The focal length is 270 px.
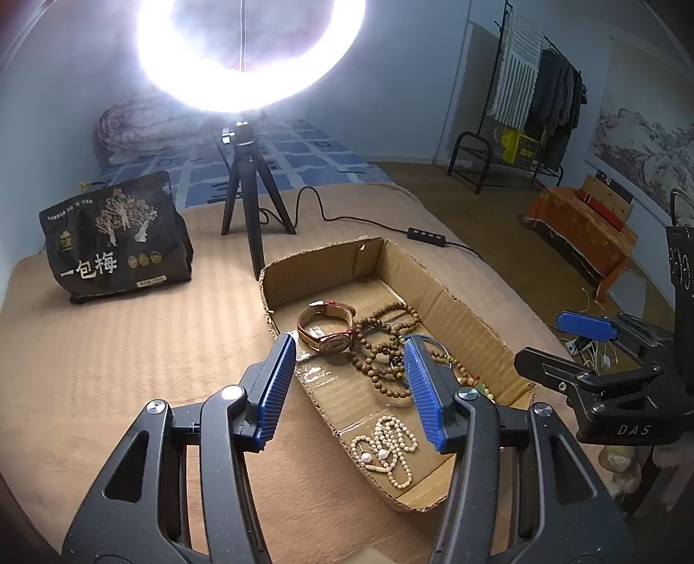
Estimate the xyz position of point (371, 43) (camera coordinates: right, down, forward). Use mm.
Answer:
(152, -1435, 1207)

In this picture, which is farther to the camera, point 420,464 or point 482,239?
point 482,239

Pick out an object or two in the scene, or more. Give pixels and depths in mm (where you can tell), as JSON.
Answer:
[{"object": "black tripod", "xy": [247, 208], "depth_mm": 321}, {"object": "watch", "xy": [325, 330]}, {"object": "pearl necklace", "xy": [385, 447]}, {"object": "shallow cardboard box", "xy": [472, 321], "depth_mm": 257}, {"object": "black snack bag", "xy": [113, 239]}]

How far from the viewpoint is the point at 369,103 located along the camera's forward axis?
4.965 feet

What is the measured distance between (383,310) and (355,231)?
0.639 feet

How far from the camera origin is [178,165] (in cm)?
67.7

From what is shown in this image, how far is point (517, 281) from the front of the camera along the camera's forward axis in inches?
38.70

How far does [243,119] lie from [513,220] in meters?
1.671

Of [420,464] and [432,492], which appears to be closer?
[432,492]

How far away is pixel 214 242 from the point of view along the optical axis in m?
0.395

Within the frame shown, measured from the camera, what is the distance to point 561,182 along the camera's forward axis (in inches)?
84.60

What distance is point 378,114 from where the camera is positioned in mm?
1598

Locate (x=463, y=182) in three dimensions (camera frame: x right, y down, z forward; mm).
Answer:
(869, -676, 1789)

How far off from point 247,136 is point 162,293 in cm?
23.6

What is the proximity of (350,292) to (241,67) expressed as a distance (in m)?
0.308

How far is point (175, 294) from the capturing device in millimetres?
304

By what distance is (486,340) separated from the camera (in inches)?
9.61

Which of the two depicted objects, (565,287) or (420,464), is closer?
(420,464)
